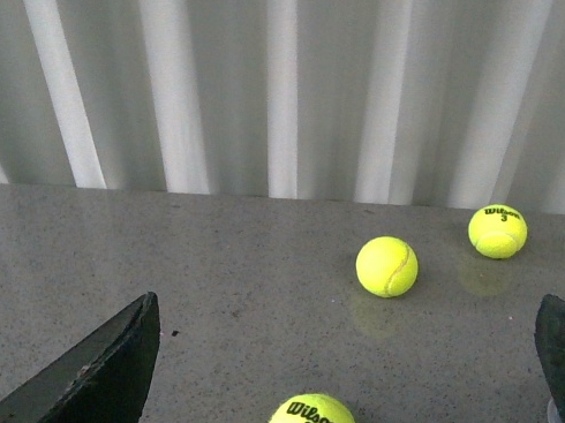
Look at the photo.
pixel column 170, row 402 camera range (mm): 387
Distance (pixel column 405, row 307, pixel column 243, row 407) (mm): 205
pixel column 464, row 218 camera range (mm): 656
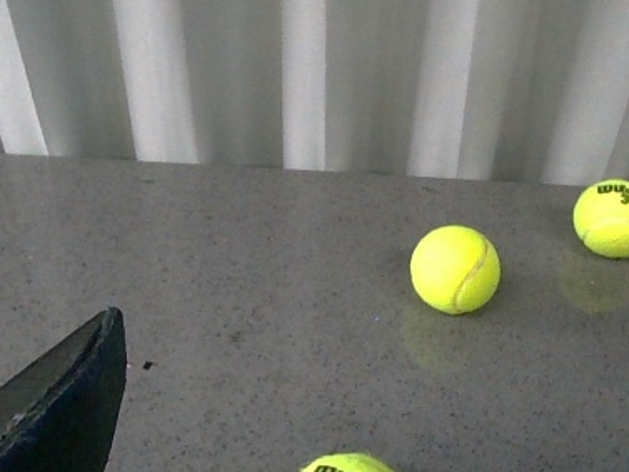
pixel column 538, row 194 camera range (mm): 668
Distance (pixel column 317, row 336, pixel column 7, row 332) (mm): 222
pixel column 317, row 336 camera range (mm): 486
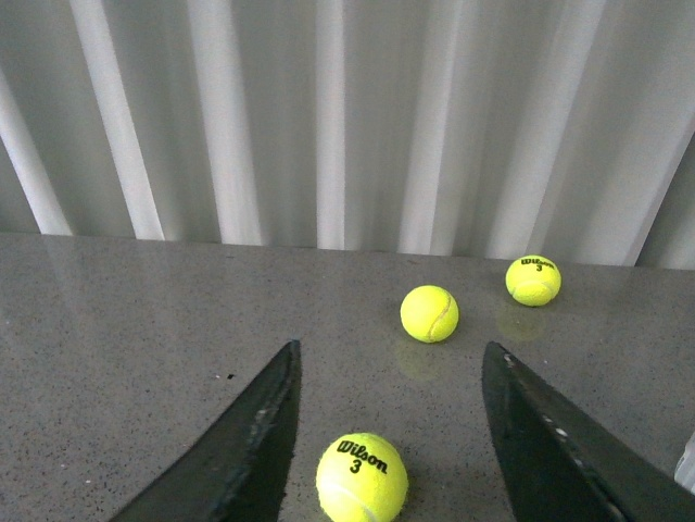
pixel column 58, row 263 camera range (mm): 637
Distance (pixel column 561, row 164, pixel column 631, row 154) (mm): 95
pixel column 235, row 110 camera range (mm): 585
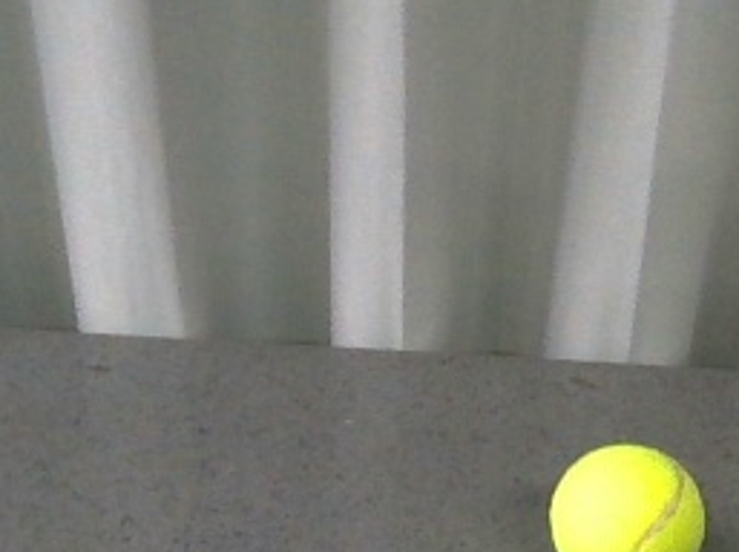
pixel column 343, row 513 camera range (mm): 547
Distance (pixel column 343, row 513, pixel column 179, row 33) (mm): 268
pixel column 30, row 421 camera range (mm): 617
